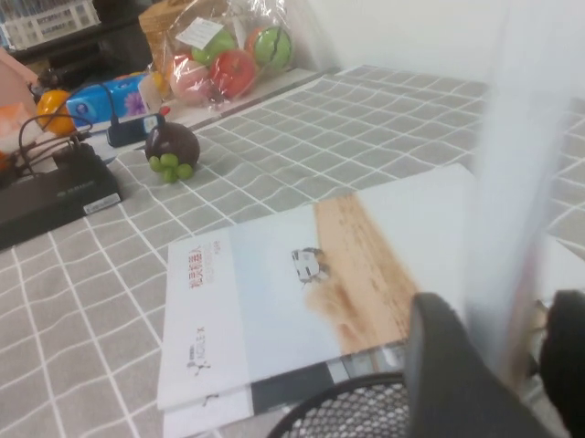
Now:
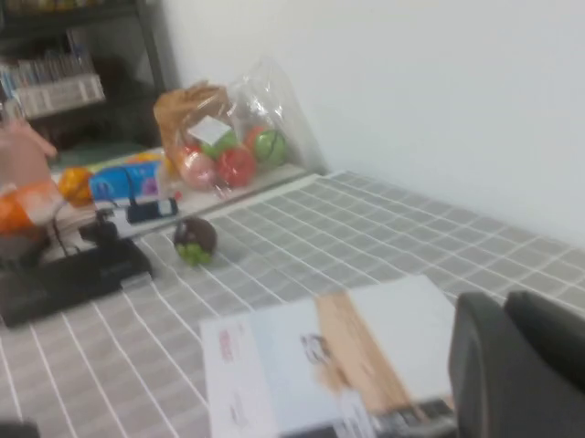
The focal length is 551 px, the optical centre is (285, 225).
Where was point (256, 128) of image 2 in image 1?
[257, 29]
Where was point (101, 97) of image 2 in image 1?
[97, 23]
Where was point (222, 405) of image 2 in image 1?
[180, 343]
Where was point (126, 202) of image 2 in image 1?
[108, 122]
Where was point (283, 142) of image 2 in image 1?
[289, 42]
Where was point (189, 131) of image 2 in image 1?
[177, 37]
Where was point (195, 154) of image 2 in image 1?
[184, 62]
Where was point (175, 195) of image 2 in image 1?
[162, 110]
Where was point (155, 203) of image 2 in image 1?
[140, 120]
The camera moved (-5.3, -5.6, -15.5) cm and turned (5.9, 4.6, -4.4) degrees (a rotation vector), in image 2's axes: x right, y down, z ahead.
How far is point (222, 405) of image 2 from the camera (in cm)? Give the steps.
Match in image 1: (180, 343)
Lens distortion: small
Corrected for the turn = (180, 343) rotated by (-5.9, -4.6, 4.4) degrees = (118, 396)
Shift in x = 118 - 222 = -104 px
Pixels from centre = 118 - 285 = -167 px
Depth = (focal length × move right - pixels from centre × move ahead) / shift = (551 × (-5.3) - (-167) × (-15.5)) / (-104) = (-2920.3 - 2588.5) / (-104) = -5508.8 / (-104) = 53.0 cm
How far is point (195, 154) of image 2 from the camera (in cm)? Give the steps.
Match in image 1: (184, 62)
Lens distortion: small
Corrected for the turn = (184, 62) rotated by (-5.9, -4.6, 4.4) degrees = (151, 111)
Shift in x = 151 - 195 = -44 px
Pixels from centre = 151 - 285 = -134 px
Depth = (focal length × move right - pixels from centre × move ahead) / shift = (551 × (-5.3) - (-134) × (-15.5)) / (-44) = (-2920.3 - 2077) / (-44) = -4997.3 / (-44) = 113.6 cm
